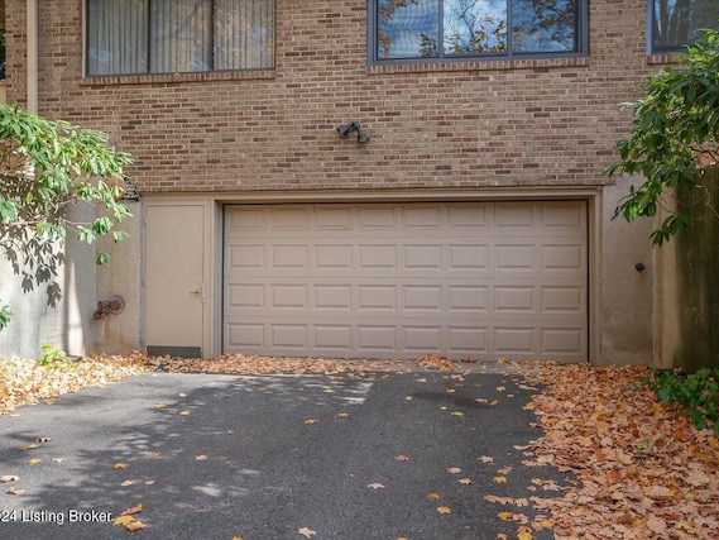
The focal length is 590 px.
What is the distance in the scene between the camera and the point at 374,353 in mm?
8364

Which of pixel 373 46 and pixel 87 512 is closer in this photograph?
pixel 87 512

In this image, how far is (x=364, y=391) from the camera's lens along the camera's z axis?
254 inches

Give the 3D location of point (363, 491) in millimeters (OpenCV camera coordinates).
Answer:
(25, 1385, 3702)

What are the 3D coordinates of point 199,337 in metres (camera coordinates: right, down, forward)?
(-2.27, 0.95, 8.44)

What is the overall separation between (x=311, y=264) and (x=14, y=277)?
369cm

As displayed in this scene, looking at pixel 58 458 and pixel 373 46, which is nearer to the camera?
pixel 58 458

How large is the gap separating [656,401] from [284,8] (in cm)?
680

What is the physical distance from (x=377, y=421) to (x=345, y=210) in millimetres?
3907

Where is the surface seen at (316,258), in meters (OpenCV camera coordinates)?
(-0.61, -0.16, 8.51)

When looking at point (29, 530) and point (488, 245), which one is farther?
point (488, 245)

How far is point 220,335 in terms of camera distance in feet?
28.4

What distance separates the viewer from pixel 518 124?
7.79 meters

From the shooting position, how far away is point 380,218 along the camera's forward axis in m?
8.40

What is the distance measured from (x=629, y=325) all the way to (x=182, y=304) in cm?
608

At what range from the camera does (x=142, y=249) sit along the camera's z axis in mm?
8533

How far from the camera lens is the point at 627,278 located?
7561mm

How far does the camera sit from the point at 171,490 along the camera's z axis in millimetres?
3700

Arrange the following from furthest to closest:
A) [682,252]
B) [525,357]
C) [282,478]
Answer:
[525,357] → [682,252] → [282,478]

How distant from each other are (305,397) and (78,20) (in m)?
6.52

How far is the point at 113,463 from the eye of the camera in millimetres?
4185

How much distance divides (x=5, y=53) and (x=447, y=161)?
21.7 feet

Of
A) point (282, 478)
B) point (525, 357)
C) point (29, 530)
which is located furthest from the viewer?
point (525, 357)
